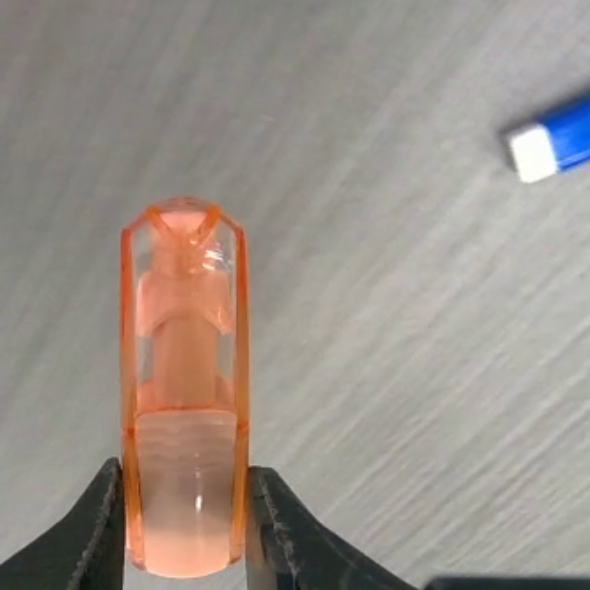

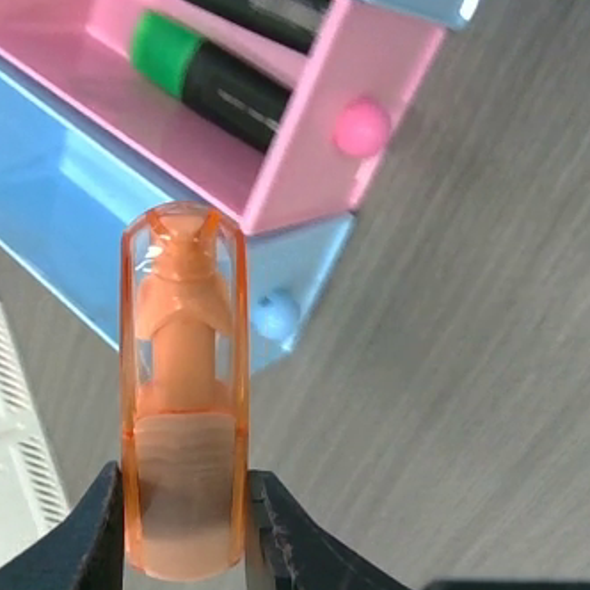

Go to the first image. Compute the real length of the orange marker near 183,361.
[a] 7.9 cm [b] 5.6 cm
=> [a] 7.9 cm
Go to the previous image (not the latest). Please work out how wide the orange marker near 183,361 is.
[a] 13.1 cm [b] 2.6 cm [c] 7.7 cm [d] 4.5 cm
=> [b] 2.6 cm
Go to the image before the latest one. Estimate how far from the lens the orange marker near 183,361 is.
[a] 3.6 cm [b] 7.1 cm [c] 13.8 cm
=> [c] 13.8 cm
